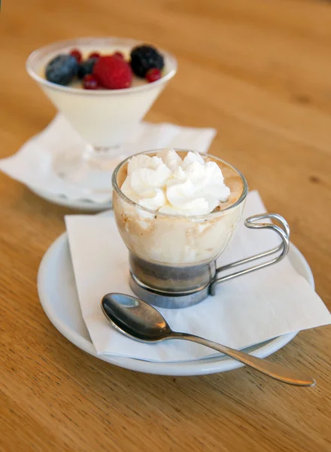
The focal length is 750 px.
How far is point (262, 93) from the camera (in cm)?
73.9
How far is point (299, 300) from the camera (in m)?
0.427
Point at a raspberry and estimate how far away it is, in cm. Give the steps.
Pixel: (113, 72)
Edge pixels: (95, 62), (131, 83)
Span in pixels = √((131 − 95)² + (83 − 62)²) = 42 px
Real span ≈ 3.0 cm
Distance from the camera = focal length × real span ÷ span in pixels = 750 × 3.0 ÷ 42 = 53.6 cm
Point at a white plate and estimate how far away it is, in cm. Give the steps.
Pixel: (78, 334)
Edge pixels: (40, 298), (286, 343)
Span in pixels = √((286 − 40)² + (343 − 298)²) = 250 px
Real span ≈ 14.1 cm
Distance from the camera = focal length × real span ÷ span in pixels = 750 × 14.1 ÷ 250 = 42.3 cm
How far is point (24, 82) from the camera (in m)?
0.718
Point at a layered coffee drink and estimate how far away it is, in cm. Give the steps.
Pixel: (176, 215)
Edge pixels: (167, 292), (183, 151)
Span in pixels = √((183 − 167)² + (292 − 151)²) = 142 px
Real span ≈ 7.7 cm
Distance from the camera = focal length × real span ÷ span in pixels = 750 × 7.7 ÷ 142 = 40.7 cm
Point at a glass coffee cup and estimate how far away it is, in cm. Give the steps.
Pixel: (187, 241)
Edge pixels: (129, 250), (288, 227)
Span in pixels = √((288 − 129)² + (250 − 227)²) = 161 px
Real span ≈ 8.8 cm
Distance from the camera = focal length × real span ÷ span in pixels = 750 × 8.8 ÷ 161 = 41.0 cm
